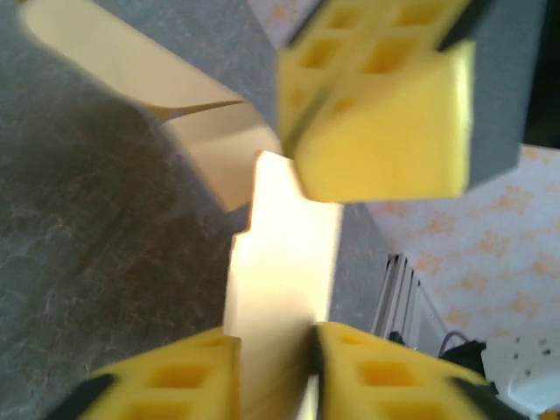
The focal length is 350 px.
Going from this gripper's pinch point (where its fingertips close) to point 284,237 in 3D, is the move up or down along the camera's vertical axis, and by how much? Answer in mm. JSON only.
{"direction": "up", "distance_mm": 29}

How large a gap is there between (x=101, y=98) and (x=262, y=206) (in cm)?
27.3

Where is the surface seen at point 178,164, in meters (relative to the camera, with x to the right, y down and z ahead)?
(-0.091, -0.044, 0.324)

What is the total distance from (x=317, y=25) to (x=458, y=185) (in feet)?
0.183

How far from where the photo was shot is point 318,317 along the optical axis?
0.292 ft

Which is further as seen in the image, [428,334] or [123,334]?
[428,334]

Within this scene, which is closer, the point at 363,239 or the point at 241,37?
the point at 241,37

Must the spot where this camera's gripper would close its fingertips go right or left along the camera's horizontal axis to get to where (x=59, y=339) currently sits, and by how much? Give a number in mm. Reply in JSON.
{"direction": "left", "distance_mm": 128}

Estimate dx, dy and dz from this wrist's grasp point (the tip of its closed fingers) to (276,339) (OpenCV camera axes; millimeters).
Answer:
(-1, -6, -16)

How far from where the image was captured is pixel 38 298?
19.9 cm

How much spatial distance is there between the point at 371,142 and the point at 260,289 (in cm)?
3.9

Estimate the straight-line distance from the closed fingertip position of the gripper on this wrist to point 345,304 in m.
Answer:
0.389

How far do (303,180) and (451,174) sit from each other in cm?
3.3

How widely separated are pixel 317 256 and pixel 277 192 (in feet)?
0.075

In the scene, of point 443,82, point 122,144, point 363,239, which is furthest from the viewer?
point 363,239

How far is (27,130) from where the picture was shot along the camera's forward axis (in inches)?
9.02

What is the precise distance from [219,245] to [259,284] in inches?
10.15

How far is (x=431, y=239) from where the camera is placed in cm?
66.9

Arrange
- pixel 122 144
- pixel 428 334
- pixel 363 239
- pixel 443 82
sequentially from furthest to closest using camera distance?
pixel 428 334
pixel 363 239
pixel 122 144
pixel 443 82

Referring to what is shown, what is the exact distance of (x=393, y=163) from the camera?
7.4 cm

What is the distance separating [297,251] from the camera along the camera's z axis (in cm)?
8.1

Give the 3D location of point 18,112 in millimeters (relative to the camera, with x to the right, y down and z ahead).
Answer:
(-173, -66, 229)

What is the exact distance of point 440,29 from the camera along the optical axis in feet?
0.221

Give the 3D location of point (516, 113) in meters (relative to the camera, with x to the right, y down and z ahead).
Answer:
(0.061, -0.025, 0.086)

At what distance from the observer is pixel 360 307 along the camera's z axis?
49.2cm

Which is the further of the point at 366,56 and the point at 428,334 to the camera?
the point at 428,334

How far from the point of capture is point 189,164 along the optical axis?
0.334m
